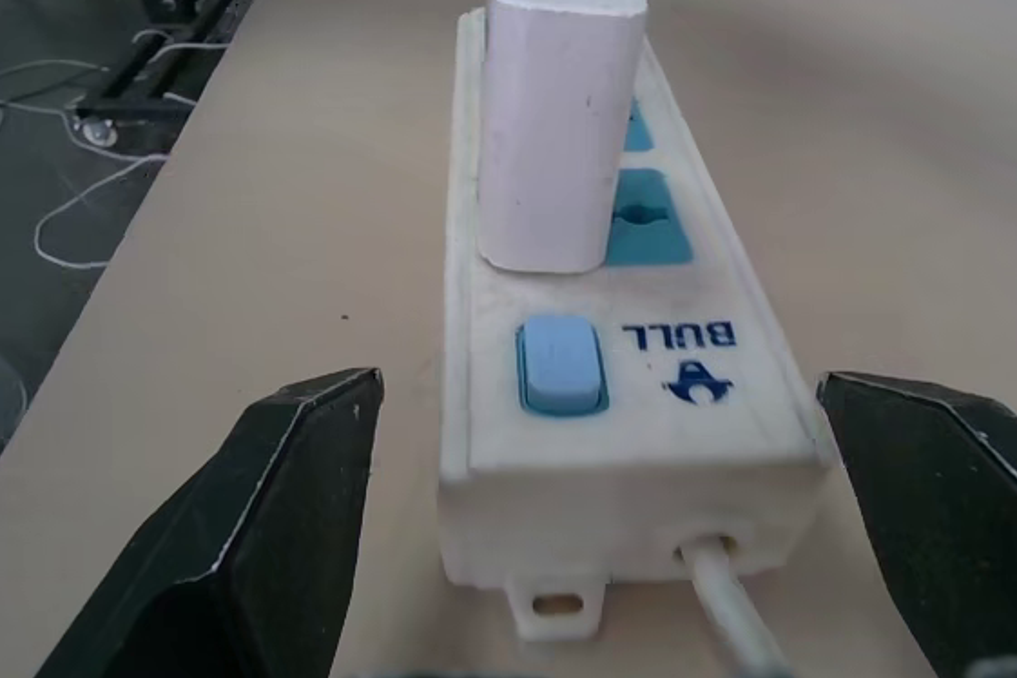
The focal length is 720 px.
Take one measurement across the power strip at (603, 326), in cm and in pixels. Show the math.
Physical span ≈ 5.6 cm
Opposite edges: (447, 322), (782, 332)
Apparent span = √((782 − 447)² + (332 − 322)²) = 335 px
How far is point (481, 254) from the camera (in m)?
0.129
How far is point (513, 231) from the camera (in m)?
0.121
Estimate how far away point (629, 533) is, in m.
0.110
